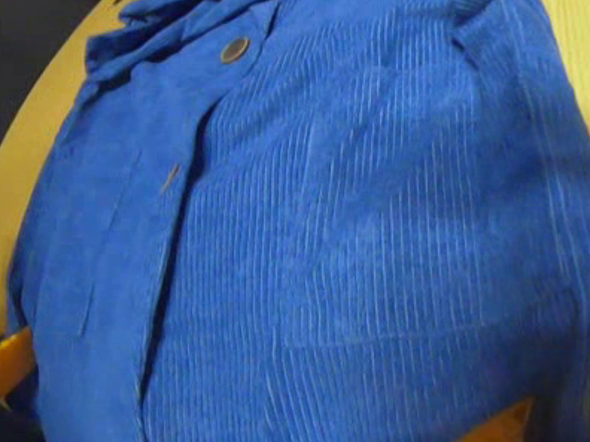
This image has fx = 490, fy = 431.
the point at (388, 212) camera depth = 18cm
farther one between the point at (431, 3) and the point at (373, 414) = the point at (431, 3)
the point at (335, 39) depth from viewpoint = 25cm
range delta the point at (434, 66) minus the point at (386, 396) = 6cm
distance the point at (397, 301) to the point at (434, 66) = 12cm
the point at (397, 301) camera range = 16cm
